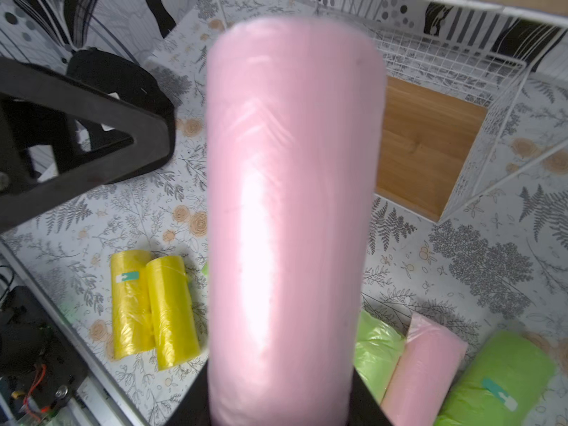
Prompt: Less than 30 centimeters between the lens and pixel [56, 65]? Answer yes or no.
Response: no

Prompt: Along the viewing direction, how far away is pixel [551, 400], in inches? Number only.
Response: 10.6

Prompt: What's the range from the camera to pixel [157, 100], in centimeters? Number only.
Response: 42.7

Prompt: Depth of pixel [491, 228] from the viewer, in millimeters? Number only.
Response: 328

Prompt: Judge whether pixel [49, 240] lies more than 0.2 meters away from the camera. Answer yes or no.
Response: yes

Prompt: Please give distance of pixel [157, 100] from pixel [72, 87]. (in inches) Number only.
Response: 15.4

